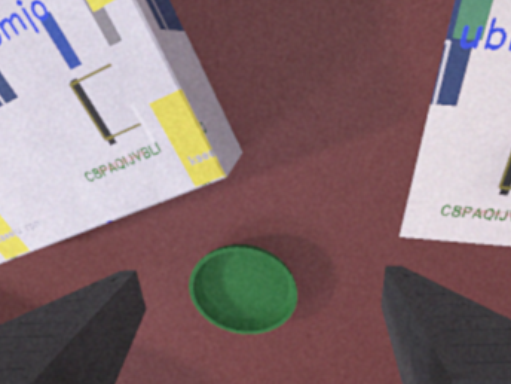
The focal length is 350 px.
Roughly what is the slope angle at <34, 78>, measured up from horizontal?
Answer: 0°
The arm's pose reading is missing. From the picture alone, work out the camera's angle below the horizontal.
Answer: 65°
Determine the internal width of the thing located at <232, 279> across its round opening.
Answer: 4.6 centimetres
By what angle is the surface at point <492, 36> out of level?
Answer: 0°
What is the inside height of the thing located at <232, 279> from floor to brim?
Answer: 0.6 centimetres
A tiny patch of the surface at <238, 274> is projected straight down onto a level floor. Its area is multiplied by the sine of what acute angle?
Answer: 90°
